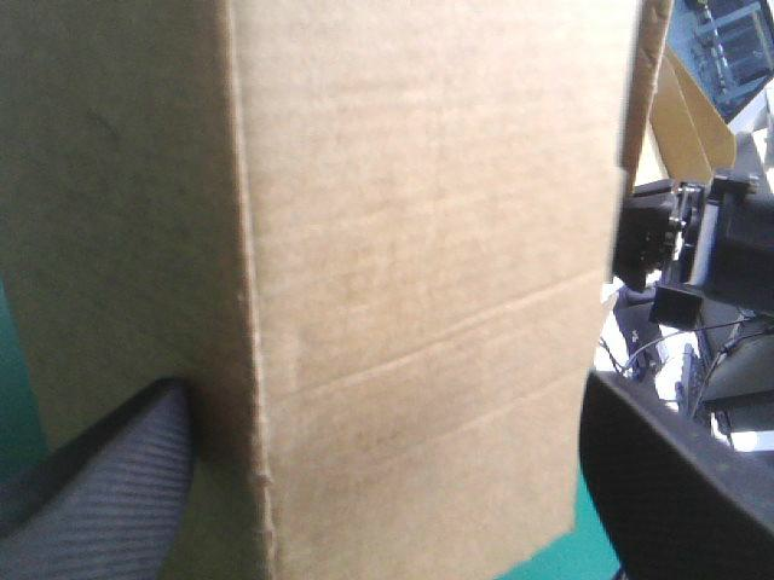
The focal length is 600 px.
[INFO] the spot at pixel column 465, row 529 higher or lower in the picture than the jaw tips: Lower
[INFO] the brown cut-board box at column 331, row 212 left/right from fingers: Left 1.1 cm
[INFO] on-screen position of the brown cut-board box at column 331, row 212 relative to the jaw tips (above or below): Above
